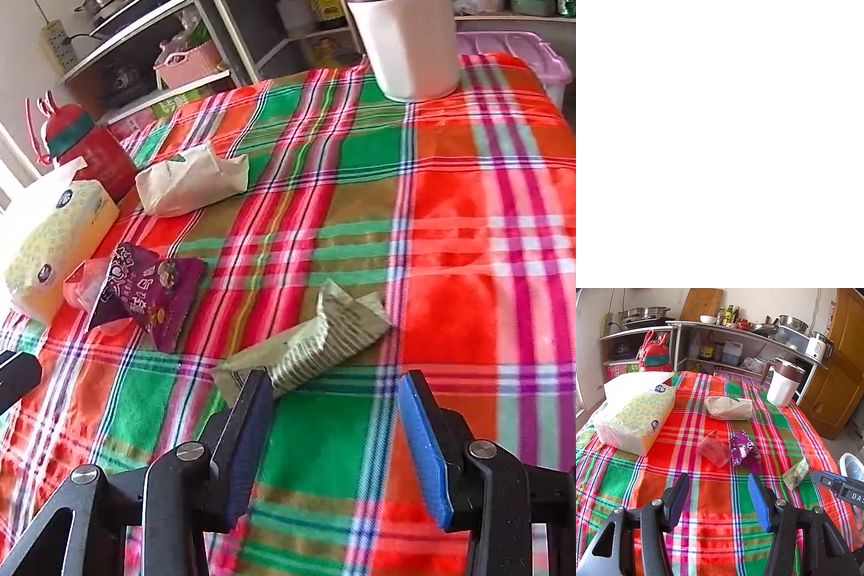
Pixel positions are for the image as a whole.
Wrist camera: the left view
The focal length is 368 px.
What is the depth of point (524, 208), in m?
0.176
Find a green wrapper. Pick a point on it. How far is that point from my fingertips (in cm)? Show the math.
Where the fingertips would meet: at (335, 392), depth ≈ 12.9 cm
Green wrapper: at (311, 338), depth ≈ 15.4 cm
Forward = object depth − fingertip depth = 15.4 − 12.9 = 2.5 cm
Right of the fingertips ≈ -1.0 cm
Down from the fingertips ≈ -1.6 cm
Total distance = √(forward² + right² + down²) = √(2.5² + (-1.0)² + (-1.6)²) = 3.1 cm
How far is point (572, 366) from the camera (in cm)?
12.5
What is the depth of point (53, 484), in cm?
15.6
